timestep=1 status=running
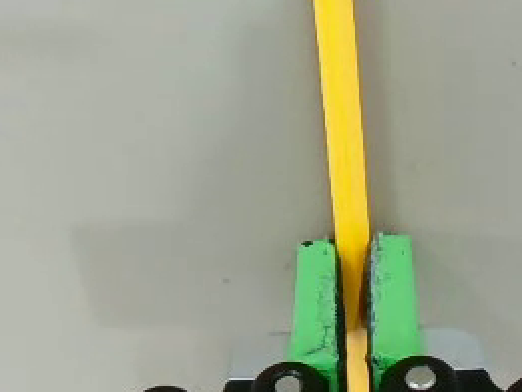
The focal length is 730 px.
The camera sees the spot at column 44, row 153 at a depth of 150 millimeters.
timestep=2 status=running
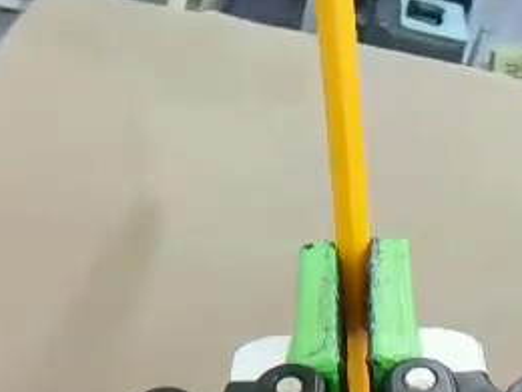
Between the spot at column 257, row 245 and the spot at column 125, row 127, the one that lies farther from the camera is the spot at column 125, row 127.
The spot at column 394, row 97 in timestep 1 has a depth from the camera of 135 millimeters.
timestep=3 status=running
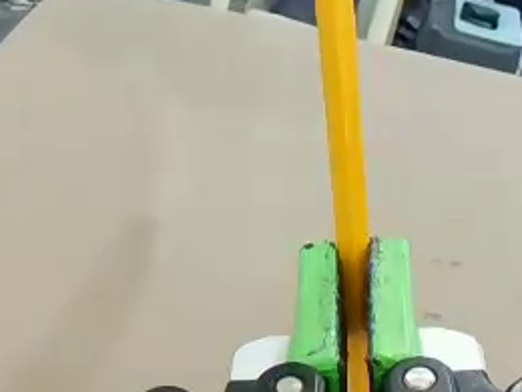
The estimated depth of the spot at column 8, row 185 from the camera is 506 millimeters.
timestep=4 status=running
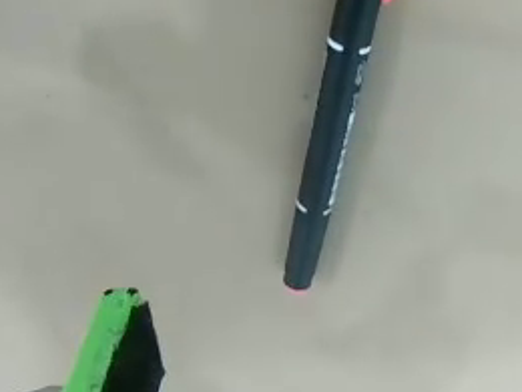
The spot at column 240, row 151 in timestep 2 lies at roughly 628 millimeters from the camera.
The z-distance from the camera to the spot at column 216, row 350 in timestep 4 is 257 millimeters.
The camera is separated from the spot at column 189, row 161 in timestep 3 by 560 millimeters.
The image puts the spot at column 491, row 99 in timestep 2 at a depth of 778 millimeters.
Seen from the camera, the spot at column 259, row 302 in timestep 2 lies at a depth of 501 millimeters.
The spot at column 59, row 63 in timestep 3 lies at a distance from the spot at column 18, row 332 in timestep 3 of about 301 millimeters.
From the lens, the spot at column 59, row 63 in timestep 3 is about 638 millimeters away.
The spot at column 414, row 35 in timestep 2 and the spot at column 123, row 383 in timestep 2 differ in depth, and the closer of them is the spot at column 123, row 383 in timestep 2.
